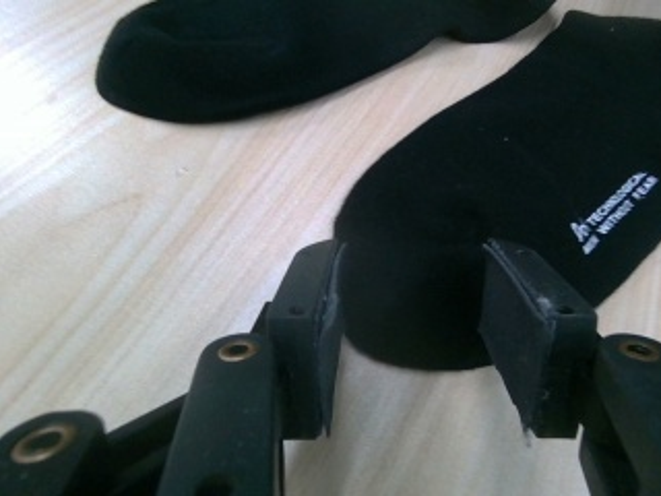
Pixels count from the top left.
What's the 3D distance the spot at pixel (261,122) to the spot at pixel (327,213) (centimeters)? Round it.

4 centimetres

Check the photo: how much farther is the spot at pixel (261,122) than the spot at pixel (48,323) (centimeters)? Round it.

4 centimetres

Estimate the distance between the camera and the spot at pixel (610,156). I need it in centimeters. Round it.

15 centimetres

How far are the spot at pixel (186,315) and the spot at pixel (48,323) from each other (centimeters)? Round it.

3 centimetres

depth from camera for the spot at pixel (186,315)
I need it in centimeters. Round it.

12 centimetres

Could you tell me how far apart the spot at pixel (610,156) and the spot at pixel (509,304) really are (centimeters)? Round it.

10 centimetres

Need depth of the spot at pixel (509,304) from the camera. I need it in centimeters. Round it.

8 centimetres

